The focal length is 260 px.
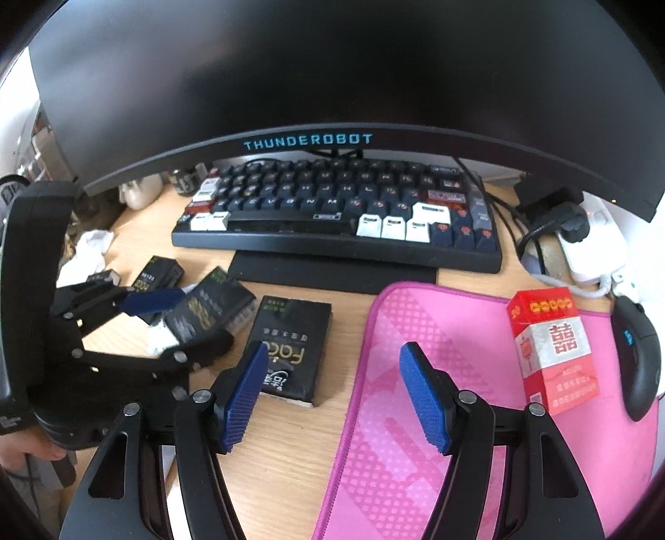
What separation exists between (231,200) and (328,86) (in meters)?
0.171

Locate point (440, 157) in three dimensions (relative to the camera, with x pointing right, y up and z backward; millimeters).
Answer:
(121, 135, -243)

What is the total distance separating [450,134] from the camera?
10.1cm

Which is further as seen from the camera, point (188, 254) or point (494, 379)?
point (188, 254)

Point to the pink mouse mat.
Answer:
(411,418)

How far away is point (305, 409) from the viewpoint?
14.0cm

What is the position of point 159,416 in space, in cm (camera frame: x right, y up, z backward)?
(-5.9, -4.7, -6.4)

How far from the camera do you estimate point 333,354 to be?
16.0 cm

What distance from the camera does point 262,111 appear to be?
11.0 cm

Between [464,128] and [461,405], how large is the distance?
0.394ft

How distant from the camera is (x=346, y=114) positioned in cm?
10.6

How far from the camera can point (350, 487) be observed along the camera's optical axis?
106 millimetres

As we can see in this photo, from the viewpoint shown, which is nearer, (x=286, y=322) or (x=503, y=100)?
(x=503, y=100)

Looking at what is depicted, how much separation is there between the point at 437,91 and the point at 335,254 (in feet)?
0.453

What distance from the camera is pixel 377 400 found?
13.6 centimetres

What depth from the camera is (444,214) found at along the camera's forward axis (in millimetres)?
185

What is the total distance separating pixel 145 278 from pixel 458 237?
271 mm

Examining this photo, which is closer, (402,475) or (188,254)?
(402,475)
